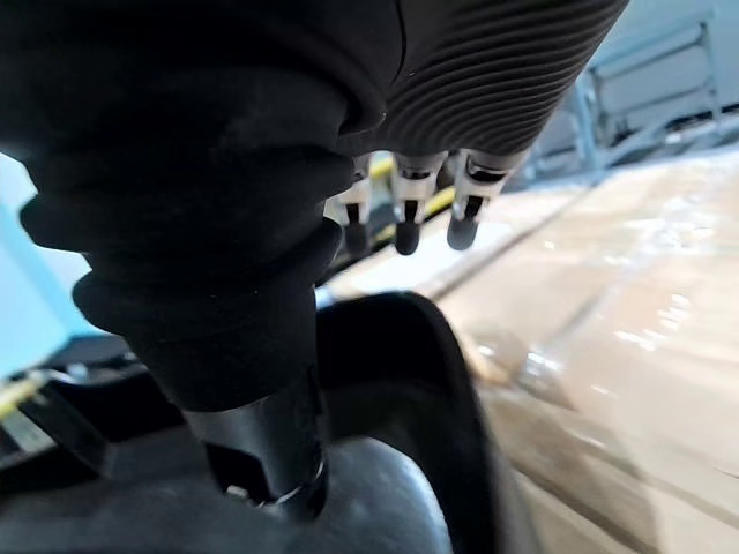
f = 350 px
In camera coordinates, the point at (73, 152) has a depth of 4 centimeters.
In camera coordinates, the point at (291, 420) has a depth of 8 centimeters.
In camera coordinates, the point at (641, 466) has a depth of 12 centimeters.
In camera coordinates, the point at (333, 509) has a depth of 14 centimeters.
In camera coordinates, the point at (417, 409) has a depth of 17 centimeters.
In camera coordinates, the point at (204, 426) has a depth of 8 centimeters.
